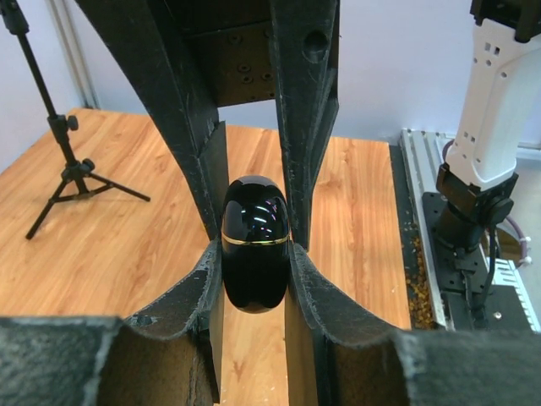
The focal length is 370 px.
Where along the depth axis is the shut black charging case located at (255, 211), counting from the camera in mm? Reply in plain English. 114 mm from the camera.
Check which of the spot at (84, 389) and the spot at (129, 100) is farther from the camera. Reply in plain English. The spot at (129, 100) is the more distant one.
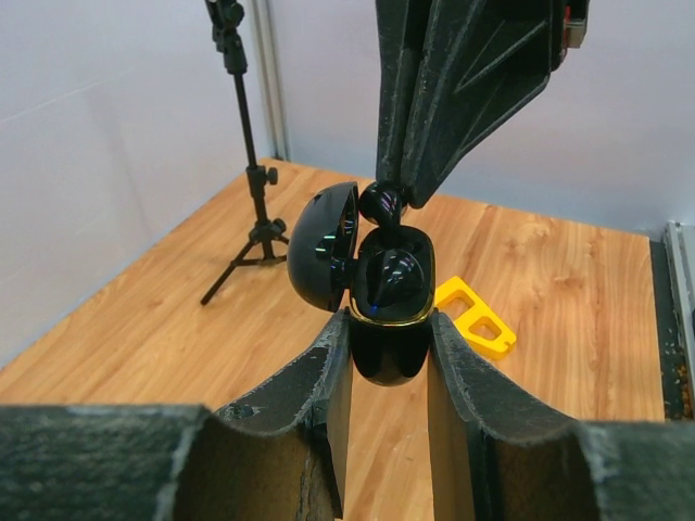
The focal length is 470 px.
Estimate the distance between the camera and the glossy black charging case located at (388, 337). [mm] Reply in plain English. 116 mm or so.
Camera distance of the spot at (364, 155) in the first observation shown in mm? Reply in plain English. I'd estimate 727 mm.
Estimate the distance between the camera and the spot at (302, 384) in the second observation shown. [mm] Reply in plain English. It's 90 mm away.
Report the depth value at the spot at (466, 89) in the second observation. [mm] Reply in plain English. Estimated at 145 mm.
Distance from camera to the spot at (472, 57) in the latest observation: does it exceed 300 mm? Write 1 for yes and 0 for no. 0
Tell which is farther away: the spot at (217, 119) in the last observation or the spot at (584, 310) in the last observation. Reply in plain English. The spot at (217, 119) in the last observation is further away.
